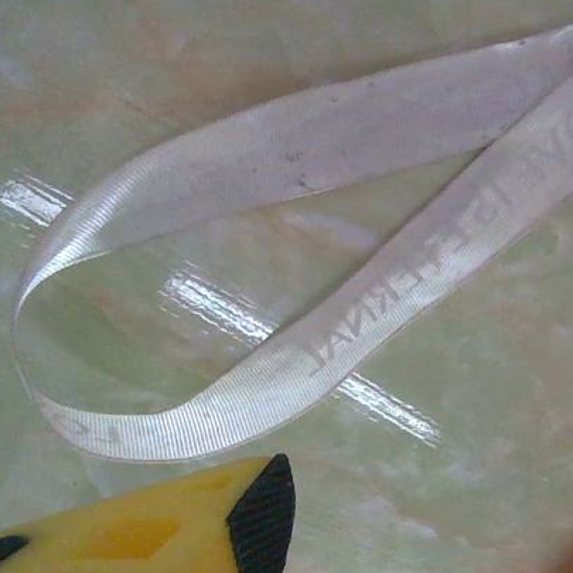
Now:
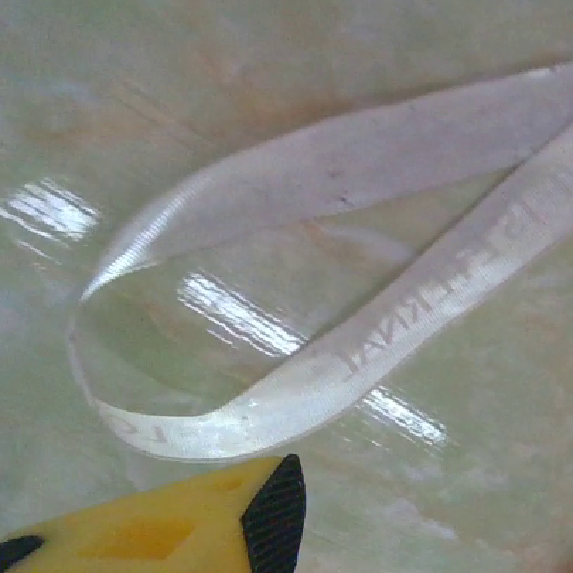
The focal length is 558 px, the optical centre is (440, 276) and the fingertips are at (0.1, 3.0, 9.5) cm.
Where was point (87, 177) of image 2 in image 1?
[22, 161]
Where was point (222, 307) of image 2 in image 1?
[179, 300]
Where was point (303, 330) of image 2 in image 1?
[266, 322]
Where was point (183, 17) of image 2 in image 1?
out of view
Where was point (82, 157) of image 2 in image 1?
[15, 139]
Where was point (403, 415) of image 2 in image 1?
[375, 410]
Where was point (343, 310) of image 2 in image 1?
[307, 301]
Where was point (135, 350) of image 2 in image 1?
[87, 345]
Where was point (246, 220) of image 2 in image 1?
[198, 206]
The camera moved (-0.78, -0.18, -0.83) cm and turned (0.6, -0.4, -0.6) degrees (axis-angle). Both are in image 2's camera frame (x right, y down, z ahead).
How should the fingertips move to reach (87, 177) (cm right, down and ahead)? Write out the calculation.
In image 1: (22, 161)
Lens distortion: small
Without the rotation = (22, 161) rotated by (-0.6, 0.4, 0.6) degrees = (30, 163)
Parallax in x = 30 − 87 = -57 px
Pixels from centre = 30 − 440 = -410 px
Depth = (focal length × move right − pixels from centre × move ahead) / parallax = (558 × (-0.78) − (-410) × (-0.83)) / (-57) = (-435.24 − 340.3) / (-57) = -775.54 / (-57) = 13.6 cm
Right of the camera = (x − centre x) × depth / focal length = (87 − 440) × 13.6 / 558 = -8.6 cm
Down from the camera = (y − centre y) × depth / focal length = (177 − 276) × 13.6 / 558 = -2.4 cm
From the fingertips = (right, down, depth) − fingertips = (-8.6, -2.4, 13.6) − (0.1, 3.0, 9.5) = (-8.7, -5.4, 4.1) cm
Would closing now pinch that exact spot? no
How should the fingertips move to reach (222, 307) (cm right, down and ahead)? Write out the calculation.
In image 1: (179, 300)
Lens distortion: small
Without the rotation = (179, 300) rotated by (-0.6, 0.4, 0.6) degrees = (183, 303)
Parallax in x = 183 − 222 = -39 px
Pixels from centre = 183 − 440 = -257 px
Depth = (focal length × move right − pixels from centre × move ahead) / parallax = (558 × (-0.78) − (-257) × (-0.83)) / (-39) = (-435.24 − 213.31) / (-39) = -648.55 / (-39) = 16.6 cm
Right of the camera = (x − centre x) × depth / focal length = (222 − 440) × 16.6 / 558 = -6.5 cm
Down from the camera = (y − centre y) × depth / focal length = (307 − 276) × 16.6 / 558 = 0.9 cm
From the fingertips = (right, down, depth) − fingertips = (-6.5, 0.9, 16.6) − (0.1, 3.0, 9.5) = (-6.6, -2.1, 7.1) cm
Would closing now pinch that exact spot? no
